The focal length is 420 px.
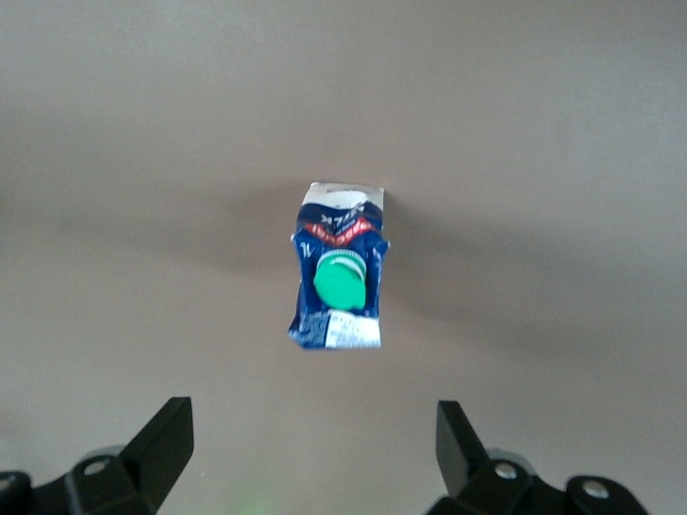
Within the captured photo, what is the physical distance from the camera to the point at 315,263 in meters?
0.258

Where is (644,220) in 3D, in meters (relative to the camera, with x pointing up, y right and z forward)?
(0.040, 0.304, 0.420)

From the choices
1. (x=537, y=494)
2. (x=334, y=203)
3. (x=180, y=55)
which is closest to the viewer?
(x=537, y=494)

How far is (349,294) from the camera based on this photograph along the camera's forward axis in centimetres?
24.8

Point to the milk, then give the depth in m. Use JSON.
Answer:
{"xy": [340, 281], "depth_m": 0.245}

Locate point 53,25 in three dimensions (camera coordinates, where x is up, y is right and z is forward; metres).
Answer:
(0.222, -0.278, 0.390)

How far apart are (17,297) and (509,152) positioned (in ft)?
1.897

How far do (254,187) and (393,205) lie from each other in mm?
145

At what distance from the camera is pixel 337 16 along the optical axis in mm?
375

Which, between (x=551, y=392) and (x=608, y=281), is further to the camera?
(x=551, y=392)

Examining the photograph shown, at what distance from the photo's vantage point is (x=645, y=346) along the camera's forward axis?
466 mm

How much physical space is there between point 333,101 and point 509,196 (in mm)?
200

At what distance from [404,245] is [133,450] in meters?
0.355

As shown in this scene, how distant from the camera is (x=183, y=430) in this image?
145mm

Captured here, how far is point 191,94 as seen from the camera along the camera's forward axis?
0.404 metres

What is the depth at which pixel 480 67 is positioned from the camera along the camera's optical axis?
38.2 cm

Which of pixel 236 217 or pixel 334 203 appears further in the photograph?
pixel 236 217

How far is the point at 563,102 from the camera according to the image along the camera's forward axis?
0.388 meters
